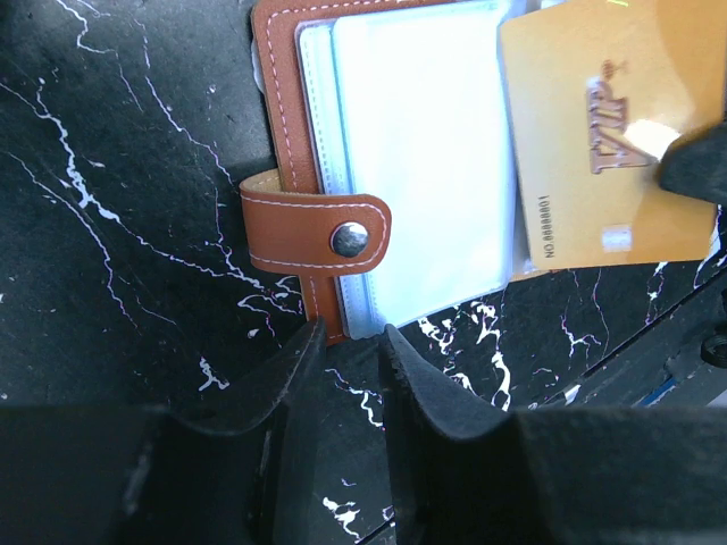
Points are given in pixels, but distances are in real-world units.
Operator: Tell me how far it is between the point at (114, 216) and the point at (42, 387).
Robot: 2.1 in
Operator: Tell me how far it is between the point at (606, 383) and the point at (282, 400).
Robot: 9.5 in
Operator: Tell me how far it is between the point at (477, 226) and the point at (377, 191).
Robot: 1.7 in
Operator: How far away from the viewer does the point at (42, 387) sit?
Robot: 4.8 in
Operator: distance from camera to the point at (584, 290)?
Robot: 8.3 in
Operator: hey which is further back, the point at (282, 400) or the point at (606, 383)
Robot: the point at (606, 383)
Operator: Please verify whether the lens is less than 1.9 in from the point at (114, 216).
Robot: no
